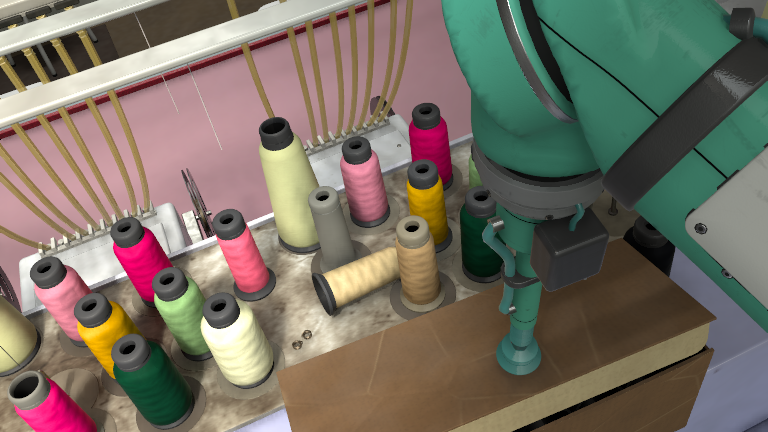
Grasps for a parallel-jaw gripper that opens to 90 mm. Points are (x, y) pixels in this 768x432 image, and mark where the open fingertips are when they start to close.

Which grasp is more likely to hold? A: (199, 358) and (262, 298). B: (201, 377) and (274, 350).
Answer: A

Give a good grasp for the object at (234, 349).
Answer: [[195, 347], [265, 310]]

